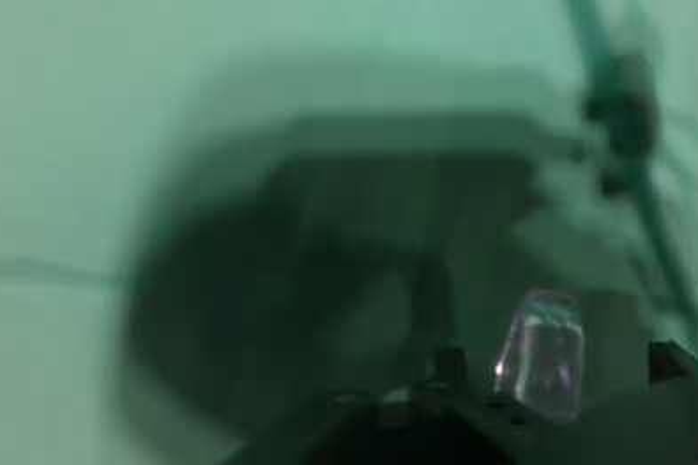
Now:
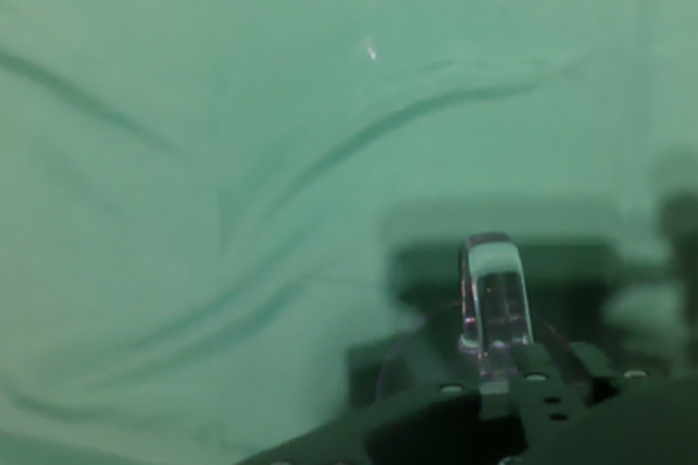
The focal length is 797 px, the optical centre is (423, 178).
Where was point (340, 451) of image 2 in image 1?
on the gripper
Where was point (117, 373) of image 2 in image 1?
out of view
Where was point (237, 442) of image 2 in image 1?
out of view
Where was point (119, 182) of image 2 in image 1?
out of view
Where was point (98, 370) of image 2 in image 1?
out of view
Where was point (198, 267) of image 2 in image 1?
out of view
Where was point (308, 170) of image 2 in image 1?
out of view
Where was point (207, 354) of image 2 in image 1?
out of view
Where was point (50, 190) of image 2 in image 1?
out of view
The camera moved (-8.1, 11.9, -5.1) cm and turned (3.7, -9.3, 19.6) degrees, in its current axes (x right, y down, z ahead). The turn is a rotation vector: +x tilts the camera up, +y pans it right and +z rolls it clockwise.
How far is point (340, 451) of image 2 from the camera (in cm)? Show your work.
Match in image 1: it moves with the camera, so can't triangulate
Estimated depth ≈ 11.1 cm
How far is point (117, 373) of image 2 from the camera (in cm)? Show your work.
Match in image 1: out of view, so can't triangulate
Estimated depth ≈ 34.1 cm
